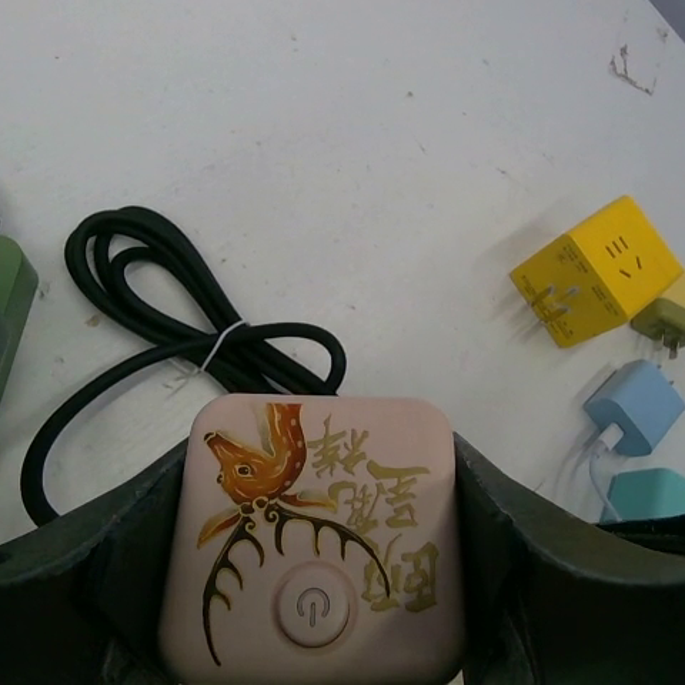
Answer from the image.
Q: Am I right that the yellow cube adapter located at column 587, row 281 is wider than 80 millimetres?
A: No.
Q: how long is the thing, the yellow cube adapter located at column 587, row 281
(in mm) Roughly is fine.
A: 80 millimetres.
